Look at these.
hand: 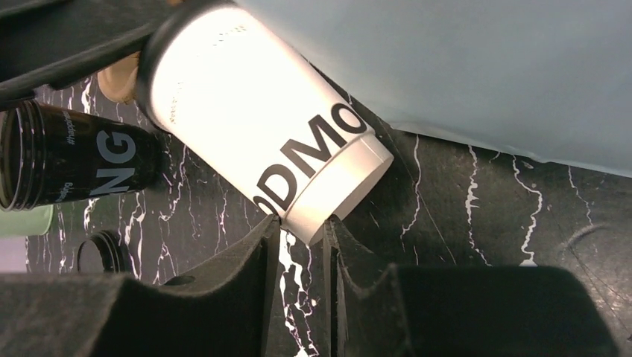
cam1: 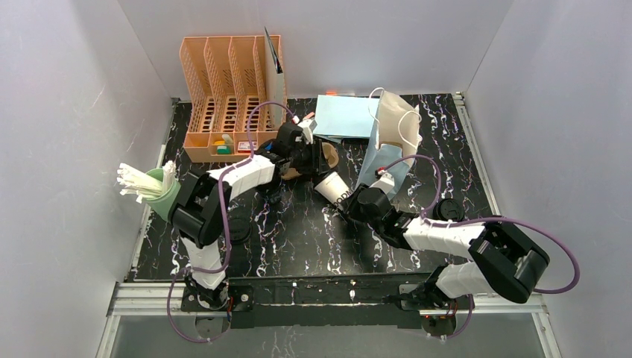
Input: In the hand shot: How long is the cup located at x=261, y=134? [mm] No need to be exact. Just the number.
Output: 118
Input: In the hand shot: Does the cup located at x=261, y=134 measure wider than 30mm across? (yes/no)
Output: yes
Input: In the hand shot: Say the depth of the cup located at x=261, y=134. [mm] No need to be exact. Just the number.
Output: 142
